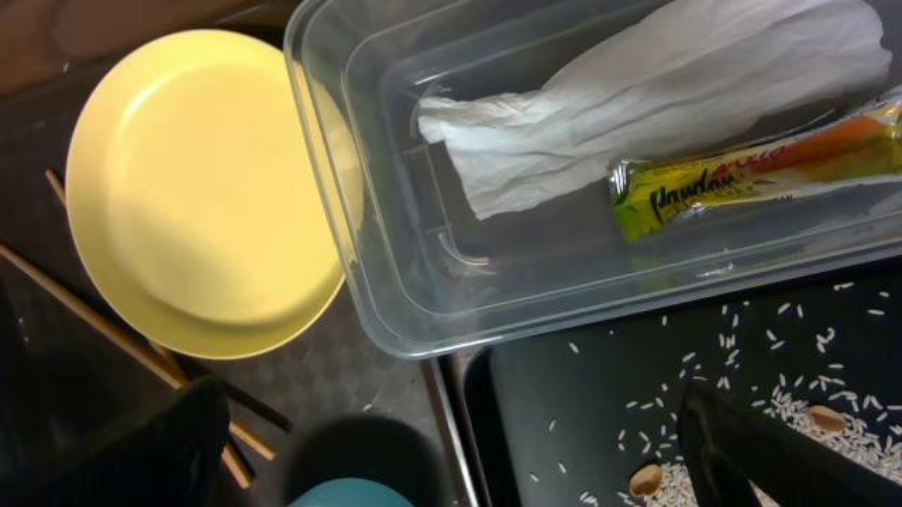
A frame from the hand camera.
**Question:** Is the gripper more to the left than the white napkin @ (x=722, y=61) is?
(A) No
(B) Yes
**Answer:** B

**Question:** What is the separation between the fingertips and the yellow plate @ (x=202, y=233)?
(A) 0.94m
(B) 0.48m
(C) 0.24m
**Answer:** C

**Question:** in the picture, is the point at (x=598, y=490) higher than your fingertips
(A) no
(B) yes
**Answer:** A

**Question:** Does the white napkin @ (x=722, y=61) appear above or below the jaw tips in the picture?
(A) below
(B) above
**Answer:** B

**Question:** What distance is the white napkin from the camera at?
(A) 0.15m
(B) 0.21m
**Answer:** B

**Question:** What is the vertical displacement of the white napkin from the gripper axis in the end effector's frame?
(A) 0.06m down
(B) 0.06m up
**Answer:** B

